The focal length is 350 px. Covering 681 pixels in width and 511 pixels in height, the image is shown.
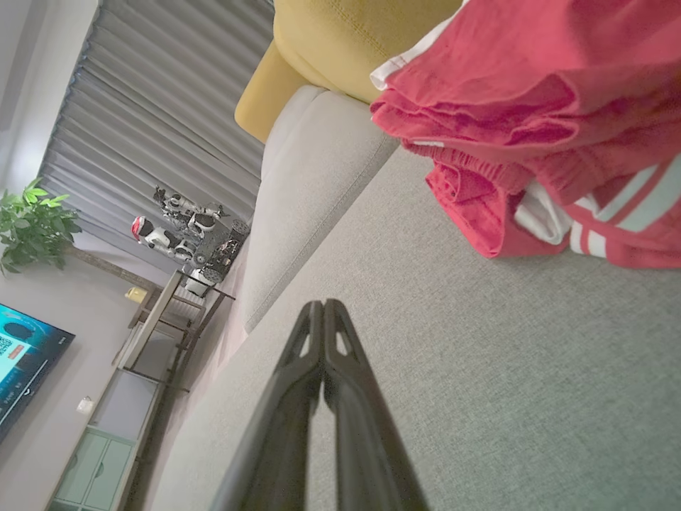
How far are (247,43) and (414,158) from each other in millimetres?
3635

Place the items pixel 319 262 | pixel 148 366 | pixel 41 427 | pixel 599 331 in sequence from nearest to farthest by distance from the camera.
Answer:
1. pixel 599 331
2. pixel 319 262
3. pixel 41 427
4. pixel 148 366

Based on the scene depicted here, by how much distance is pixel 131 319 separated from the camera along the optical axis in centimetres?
306.6

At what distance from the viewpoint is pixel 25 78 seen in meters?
3.03

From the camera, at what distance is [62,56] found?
10.125 ft

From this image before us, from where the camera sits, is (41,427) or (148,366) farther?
(148,366)

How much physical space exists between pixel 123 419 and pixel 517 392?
2.73 metres

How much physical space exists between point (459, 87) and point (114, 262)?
14.018 feet

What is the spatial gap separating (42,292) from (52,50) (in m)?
2.19

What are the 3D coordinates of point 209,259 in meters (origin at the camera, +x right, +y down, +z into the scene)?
(-1.317, 0.039, 3.446)

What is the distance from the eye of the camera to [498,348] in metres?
0.18

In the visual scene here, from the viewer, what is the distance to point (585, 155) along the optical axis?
0.13 m

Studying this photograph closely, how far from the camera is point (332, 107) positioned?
3.655 ft

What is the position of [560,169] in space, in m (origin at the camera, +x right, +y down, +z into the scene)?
(0.082, -0.032, 0.137)

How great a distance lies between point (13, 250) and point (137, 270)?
114.0 centimetres

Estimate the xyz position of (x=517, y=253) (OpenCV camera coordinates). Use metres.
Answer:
(0.091, -0.001, 0.186)

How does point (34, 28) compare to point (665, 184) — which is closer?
point (665, 184)

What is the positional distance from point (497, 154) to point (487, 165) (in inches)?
1.75

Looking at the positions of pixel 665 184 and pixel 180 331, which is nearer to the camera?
pixel 665 184

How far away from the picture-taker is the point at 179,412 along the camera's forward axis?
220.1 centimetres

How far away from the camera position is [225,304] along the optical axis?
2.66 meters

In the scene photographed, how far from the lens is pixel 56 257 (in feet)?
10.07

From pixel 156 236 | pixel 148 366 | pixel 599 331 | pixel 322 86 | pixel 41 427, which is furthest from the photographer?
pixel 156 236
